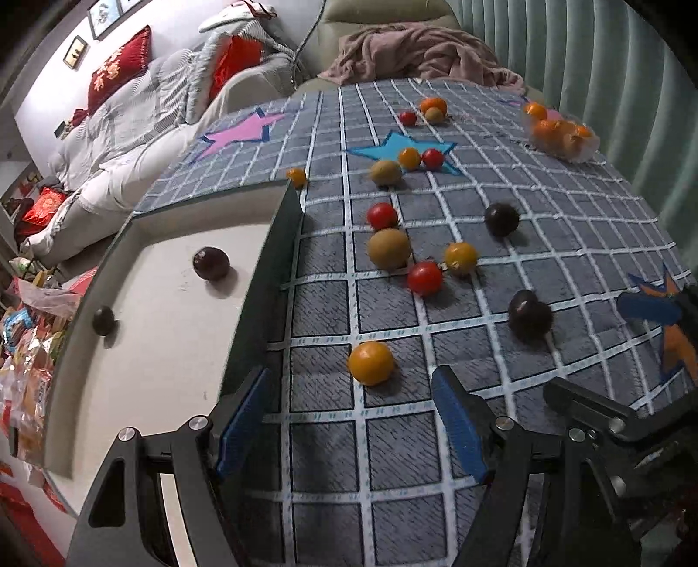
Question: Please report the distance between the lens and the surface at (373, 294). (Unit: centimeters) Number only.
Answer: 16.3

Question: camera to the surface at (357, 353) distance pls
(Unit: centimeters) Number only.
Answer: 12.7

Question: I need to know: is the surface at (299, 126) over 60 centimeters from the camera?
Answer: no

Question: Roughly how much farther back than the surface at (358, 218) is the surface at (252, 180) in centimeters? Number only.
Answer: 6.2

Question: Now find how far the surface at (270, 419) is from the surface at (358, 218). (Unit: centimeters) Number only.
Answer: 15.4

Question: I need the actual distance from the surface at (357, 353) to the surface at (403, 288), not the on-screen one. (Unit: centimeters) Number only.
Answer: 5.6

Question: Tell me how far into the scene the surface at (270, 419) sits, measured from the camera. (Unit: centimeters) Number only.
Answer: 12.8

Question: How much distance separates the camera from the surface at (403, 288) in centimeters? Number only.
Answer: 16.2

